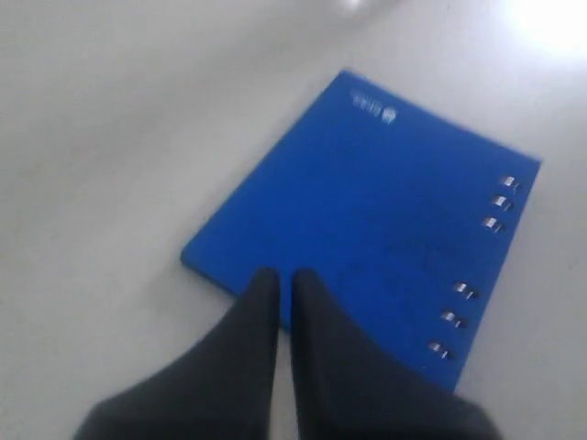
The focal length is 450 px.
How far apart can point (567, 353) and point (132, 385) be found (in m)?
0.237

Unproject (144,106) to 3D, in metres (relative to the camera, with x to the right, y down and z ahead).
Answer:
(-0.101, -0.063, 0.310)

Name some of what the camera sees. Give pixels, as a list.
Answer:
- binder (384, 192)

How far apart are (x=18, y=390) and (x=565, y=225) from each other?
334 mm

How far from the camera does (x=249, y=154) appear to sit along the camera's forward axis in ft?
0.986

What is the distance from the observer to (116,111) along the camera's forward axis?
0.305 metres

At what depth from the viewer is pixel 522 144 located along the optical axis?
34.2 centimetres

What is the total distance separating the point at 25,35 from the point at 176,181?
16.9 centimetres

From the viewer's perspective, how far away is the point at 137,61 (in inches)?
13.01

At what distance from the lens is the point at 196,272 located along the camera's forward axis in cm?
25.0

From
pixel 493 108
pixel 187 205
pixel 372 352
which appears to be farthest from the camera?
pixel 493 108

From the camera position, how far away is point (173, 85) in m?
0.323

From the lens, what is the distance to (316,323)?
0.086 meters

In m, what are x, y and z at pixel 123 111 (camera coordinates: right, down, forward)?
(-0.113, -0.059, 0.305)

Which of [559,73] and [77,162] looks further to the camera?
[559,73]

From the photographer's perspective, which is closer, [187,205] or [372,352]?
[372,352]

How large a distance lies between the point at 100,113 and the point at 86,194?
6.4cm

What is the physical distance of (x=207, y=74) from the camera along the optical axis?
333 millimetres
